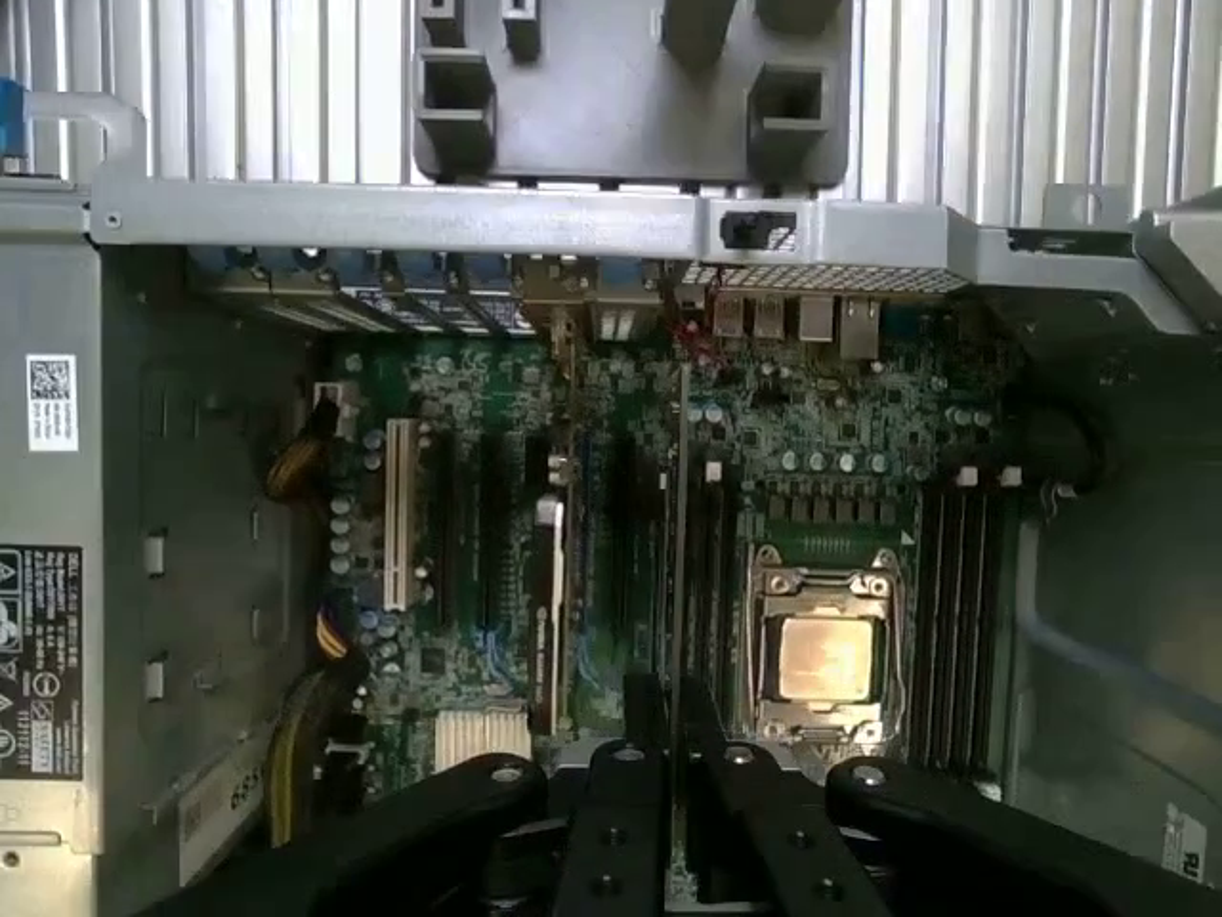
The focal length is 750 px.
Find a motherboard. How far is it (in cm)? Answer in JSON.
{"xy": [690, 497], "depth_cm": 34.5}
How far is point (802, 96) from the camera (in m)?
0.330
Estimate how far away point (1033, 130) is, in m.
0.364
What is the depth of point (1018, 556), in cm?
35.3
